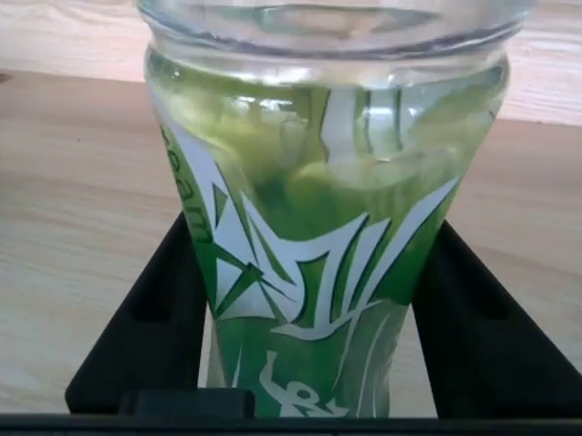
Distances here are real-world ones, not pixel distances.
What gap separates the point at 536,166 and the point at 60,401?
377 mm

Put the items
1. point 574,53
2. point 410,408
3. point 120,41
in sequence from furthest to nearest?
point 120,41 > point 574,53 > point 410,408

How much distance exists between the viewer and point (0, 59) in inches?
21.20

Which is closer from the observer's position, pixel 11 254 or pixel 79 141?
pixel 11 254

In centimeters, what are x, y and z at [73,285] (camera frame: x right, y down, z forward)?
(-13.3, 4.1, 23.7)

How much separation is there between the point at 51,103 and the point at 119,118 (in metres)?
0.104

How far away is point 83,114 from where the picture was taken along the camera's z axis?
42.6 cm

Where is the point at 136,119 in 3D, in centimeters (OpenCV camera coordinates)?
(-16.5, -10.5, 41.6)

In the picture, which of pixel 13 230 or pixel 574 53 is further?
pixel 574 53

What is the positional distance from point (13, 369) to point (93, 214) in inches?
4.92

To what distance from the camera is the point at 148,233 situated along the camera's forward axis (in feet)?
0.899

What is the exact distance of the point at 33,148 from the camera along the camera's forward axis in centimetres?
36.9

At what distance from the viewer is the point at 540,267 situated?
0.252 metres

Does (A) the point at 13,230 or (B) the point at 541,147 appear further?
(B) the point at 541,147

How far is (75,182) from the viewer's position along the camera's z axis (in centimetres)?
32.5

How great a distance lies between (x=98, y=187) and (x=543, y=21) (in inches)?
15.97

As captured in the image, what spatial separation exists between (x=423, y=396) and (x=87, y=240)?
227 mm

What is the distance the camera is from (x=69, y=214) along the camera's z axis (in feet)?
0.951

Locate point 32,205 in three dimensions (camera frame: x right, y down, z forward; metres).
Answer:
(-0.200, -0.010, 0.299)

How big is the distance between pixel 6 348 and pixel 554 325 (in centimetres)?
29.2

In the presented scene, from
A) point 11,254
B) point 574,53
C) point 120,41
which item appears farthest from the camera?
point 120,41

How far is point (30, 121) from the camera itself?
413 millimetres

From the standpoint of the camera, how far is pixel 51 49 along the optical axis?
20.03 inches
